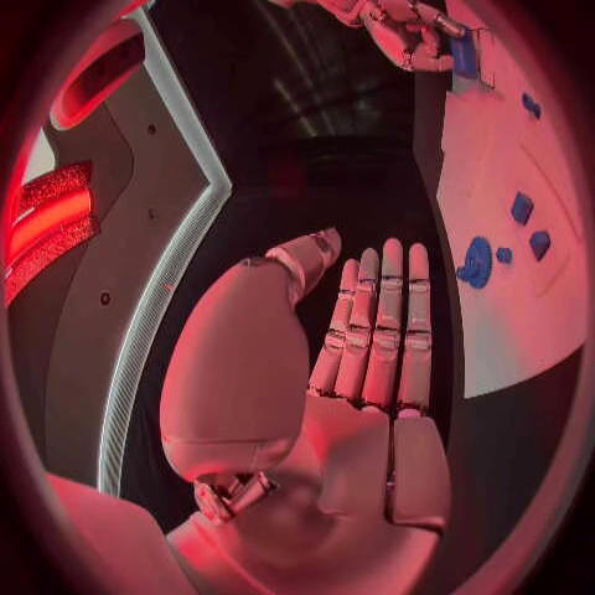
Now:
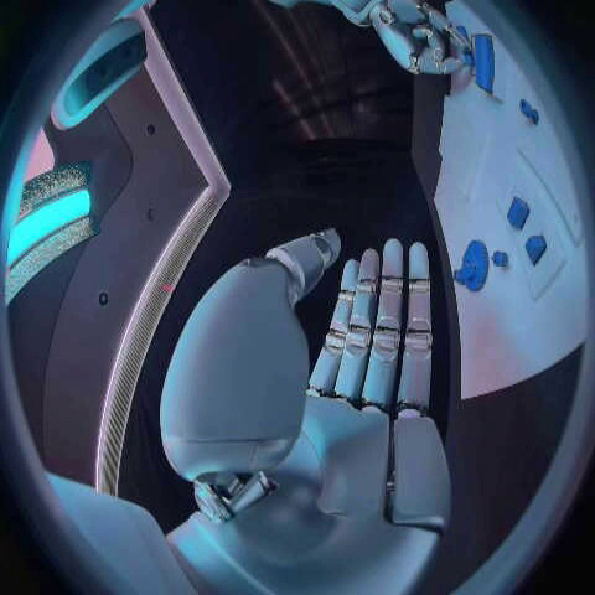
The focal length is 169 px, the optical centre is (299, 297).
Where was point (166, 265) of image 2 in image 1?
[167, 265]
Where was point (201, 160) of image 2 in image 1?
[202, 160]
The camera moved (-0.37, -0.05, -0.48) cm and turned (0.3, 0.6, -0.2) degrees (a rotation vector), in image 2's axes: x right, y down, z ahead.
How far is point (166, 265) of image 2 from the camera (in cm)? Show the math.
In image 1: (167, 265)
Lens distortion: too large to triangulate
Estimated depth: about 125.5 cm
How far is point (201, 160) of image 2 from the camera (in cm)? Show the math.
In image 1: (202, 160)
Lens distortion: too large to triangulate
Estimated depth: about 138.8 cm
